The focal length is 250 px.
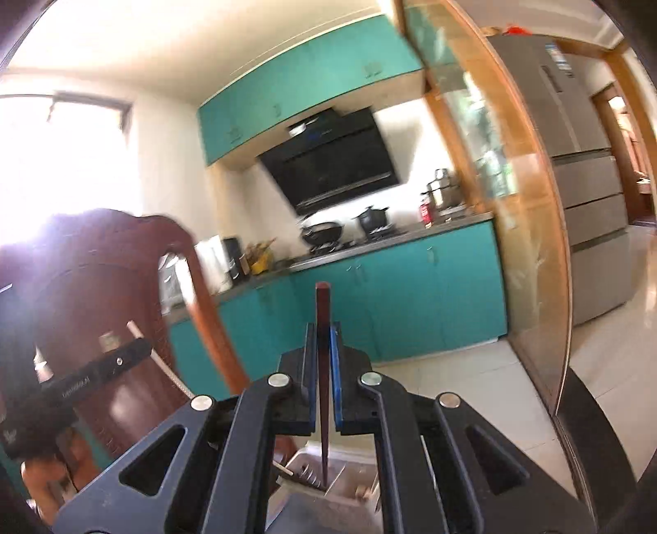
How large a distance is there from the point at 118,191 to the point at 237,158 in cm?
103.2

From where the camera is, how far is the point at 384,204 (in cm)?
183.1

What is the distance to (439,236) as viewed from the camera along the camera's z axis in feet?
4.173

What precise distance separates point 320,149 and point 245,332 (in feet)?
4.171

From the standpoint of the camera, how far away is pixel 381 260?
55.39 inches

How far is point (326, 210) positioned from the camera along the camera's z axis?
1.977m

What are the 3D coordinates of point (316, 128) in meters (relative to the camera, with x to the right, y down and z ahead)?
(-0.056, -0.929, 1.530)

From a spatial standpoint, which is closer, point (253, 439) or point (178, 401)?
point (253, 439)

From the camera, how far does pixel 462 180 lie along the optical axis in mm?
1558

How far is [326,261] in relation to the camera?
1511 millimetres

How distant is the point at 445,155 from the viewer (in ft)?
5.337

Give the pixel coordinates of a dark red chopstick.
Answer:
[322,304]

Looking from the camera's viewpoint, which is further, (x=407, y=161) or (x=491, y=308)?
(x=407, y=161)

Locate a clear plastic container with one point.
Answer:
(349, 464)

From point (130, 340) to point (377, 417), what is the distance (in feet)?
1.116

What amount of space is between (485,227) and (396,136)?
3.393 ft

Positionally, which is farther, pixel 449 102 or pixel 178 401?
pixel 449 102

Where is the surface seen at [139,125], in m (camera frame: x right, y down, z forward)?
(-1.324, -1.004, 1.229)

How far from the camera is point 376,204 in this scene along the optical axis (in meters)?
1.850
